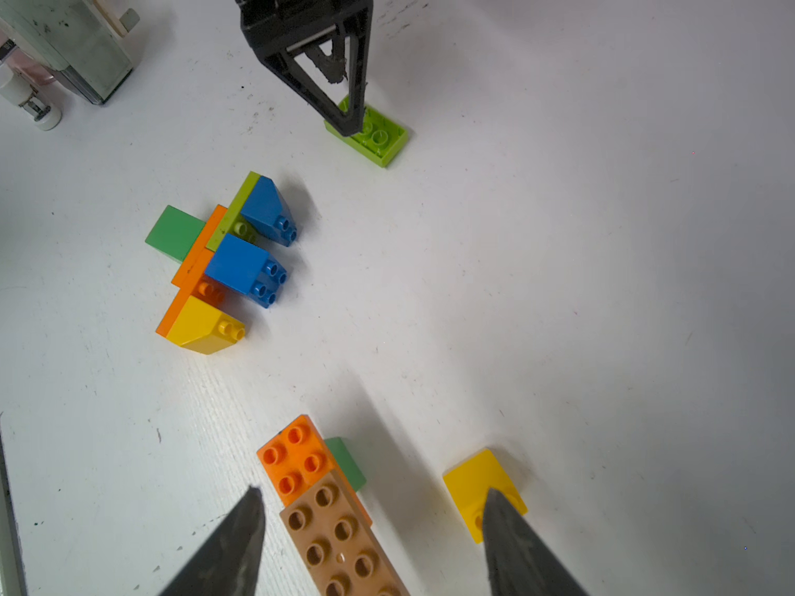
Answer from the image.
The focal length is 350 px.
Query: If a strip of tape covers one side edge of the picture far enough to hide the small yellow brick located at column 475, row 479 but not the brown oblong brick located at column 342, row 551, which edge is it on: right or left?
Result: right
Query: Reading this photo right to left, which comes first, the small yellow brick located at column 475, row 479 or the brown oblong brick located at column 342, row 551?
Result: the small yellow brick
